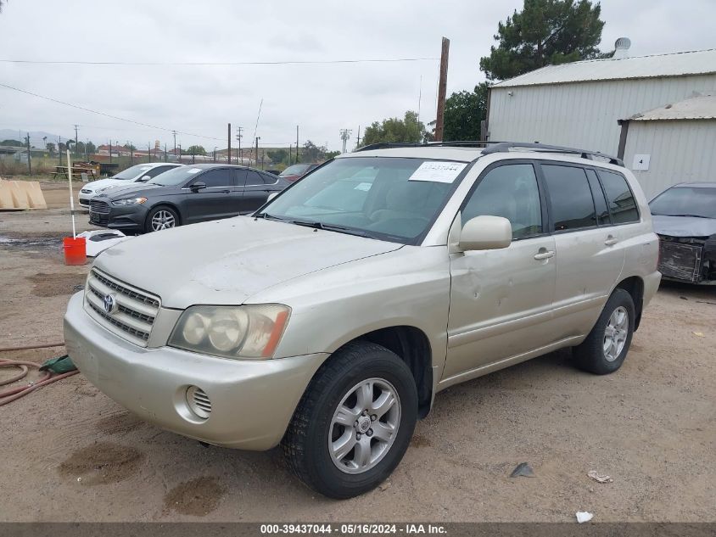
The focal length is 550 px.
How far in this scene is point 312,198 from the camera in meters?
3.87

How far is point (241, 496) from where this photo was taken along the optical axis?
272 centimetres

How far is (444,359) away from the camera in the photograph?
304cm

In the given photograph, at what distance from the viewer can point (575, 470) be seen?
308cm

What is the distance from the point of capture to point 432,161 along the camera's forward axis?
350 cm

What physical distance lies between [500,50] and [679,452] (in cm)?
2961

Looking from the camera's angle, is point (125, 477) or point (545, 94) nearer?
point (125, 477)

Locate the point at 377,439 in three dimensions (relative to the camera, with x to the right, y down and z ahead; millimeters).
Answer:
(103, 879, 2797)

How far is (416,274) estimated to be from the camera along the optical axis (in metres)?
2.80

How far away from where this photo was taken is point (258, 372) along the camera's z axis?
7.40ft

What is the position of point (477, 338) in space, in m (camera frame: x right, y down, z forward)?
(0.70, 0.41, 3.20)

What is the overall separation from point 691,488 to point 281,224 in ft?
9.18

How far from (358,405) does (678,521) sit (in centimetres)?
166

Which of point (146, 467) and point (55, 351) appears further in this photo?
point (55, 351)

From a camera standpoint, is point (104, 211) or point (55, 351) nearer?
point (55, 351)

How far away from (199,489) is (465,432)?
5.39 ft

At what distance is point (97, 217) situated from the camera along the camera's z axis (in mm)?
10364

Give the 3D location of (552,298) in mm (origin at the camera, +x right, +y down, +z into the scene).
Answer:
(1319, 201, 3692)

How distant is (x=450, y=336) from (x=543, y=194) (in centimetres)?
137

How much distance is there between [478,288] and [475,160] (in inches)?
32.2

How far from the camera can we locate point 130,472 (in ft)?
9.44

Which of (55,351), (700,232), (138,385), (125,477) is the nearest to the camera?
(138,385)

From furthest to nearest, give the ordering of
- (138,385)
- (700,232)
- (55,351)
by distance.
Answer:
(700,232)
(55,351)
(138,385)
